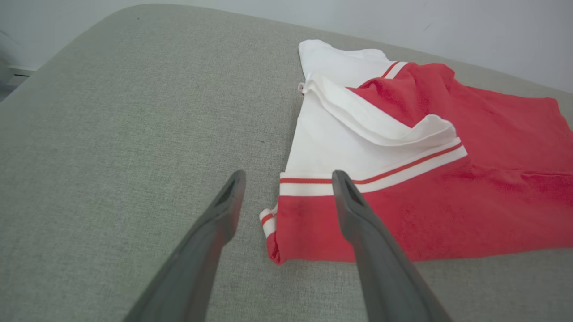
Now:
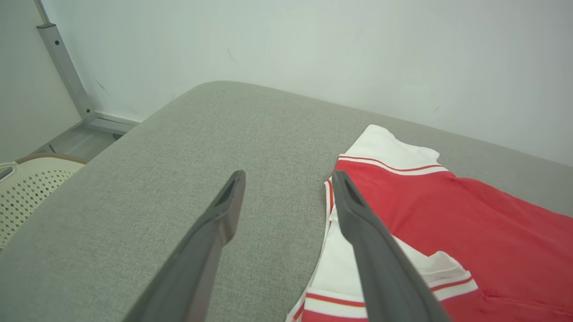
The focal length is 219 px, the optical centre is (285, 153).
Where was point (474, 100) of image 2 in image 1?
[470, 14]
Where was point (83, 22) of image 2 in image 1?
out of view
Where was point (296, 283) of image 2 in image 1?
[226, 296]
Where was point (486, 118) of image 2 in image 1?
[481, 37]
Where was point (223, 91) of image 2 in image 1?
[137, 18]
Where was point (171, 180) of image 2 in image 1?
[47, 164]
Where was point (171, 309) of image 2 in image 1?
on the gripper
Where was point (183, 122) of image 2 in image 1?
[73, 71]
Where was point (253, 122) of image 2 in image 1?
[173, 60]
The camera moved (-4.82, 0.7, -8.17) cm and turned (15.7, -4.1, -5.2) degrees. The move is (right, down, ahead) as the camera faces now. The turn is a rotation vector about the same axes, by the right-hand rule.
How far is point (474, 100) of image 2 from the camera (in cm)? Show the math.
In image 1: (470, 14)
Lens distortion: too large to triangulate
Depth by eye ~ 53.3 cm
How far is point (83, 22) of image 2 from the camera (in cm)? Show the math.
In image 1: out of view, so can't triangulate
Depth by eye ~ 58.2 cm
